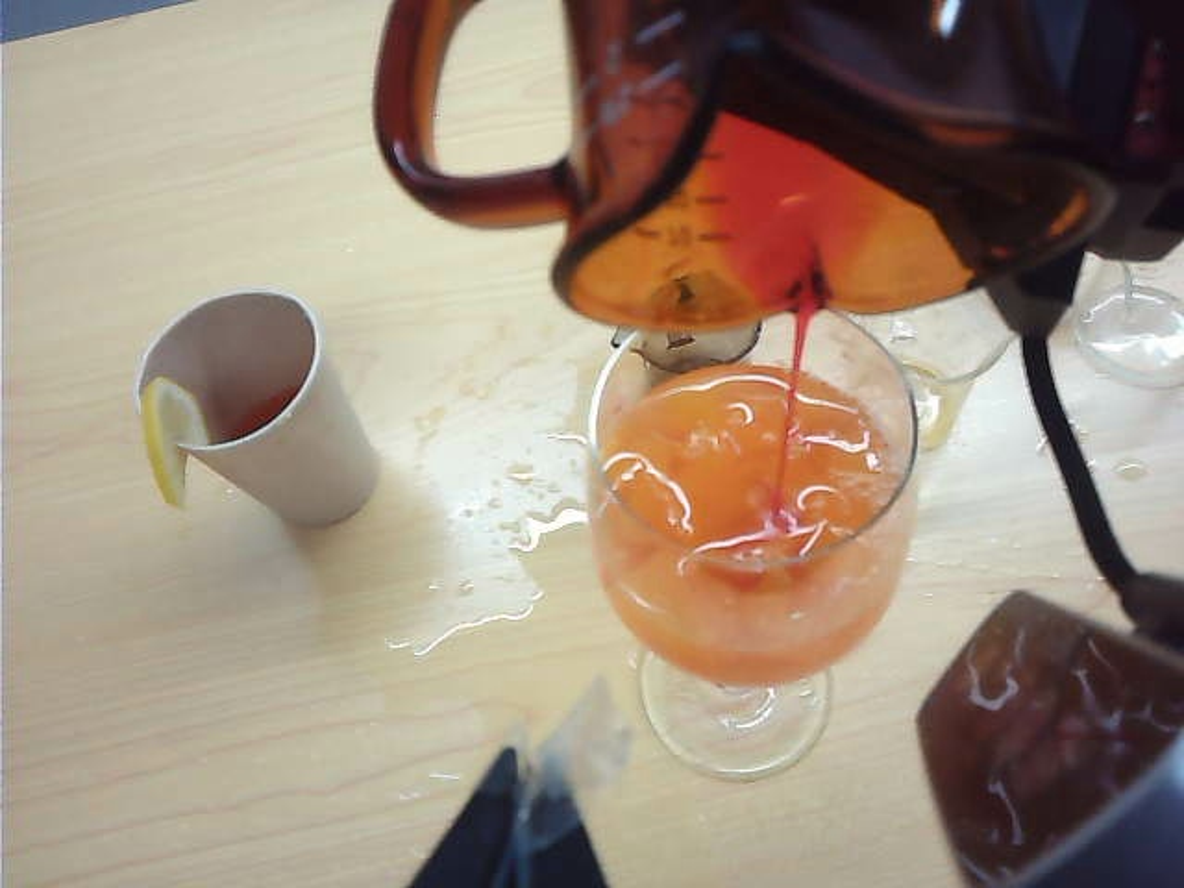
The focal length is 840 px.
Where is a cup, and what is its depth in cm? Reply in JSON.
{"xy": [289, 443], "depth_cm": 32.6}
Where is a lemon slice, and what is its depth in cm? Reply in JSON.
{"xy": [171, 411], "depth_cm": 30.5}
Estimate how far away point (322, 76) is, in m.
0.57
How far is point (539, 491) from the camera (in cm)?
39.2
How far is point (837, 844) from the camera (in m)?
0.30
